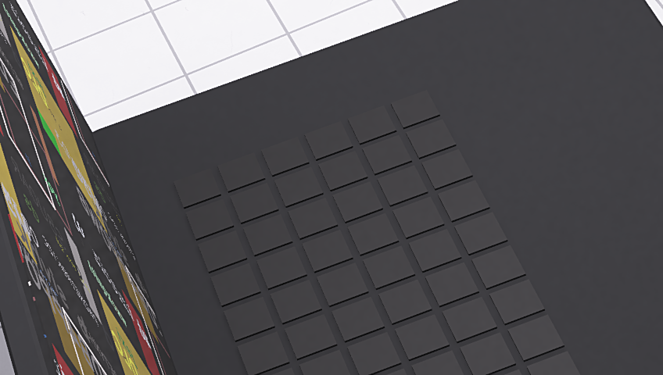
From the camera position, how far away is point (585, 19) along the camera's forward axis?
0.878 m

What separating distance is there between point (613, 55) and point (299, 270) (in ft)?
0.533

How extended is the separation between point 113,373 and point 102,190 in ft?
0.675

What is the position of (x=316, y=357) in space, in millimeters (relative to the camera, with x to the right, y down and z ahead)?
(-6, 63, 781)

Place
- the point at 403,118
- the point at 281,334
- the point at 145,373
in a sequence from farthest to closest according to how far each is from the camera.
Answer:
the point at 403,118 → the point at 281,334 → the point at 145,373

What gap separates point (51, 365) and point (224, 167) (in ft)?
1.114

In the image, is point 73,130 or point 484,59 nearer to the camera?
point 73,130

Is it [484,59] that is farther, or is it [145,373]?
[484,59]

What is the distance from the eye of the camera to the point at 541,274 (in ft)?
2.587

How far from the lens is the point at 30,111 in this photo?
2.327 ft

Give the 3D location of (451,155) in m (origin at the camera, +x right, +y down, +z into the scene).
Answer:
(0.048, -0.013, 0.838)

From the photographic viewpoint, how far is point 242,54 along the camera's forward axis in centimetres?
92.0

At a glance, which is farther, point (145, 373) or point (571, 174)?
point (571, 174)

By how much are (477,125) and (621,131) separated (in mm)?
59

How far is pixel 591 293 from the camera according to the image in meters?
0.778

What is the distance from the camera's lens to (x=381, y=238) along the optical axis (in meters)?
0.814

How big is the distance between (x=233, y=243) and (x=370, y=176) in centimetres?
6.2

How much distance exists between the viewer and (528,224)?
2.646ft

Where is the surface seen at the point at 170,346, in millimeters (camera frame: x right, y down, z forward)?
(-61, 61, 797)

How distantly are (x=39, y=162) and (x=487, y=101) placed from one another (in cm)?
24.4

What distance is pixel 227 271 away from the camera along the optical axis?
817mm

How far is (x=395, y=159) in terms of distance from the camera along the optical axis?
2.761 ft

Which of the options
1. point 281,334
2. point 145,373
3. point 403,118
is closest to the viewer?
point 145,373
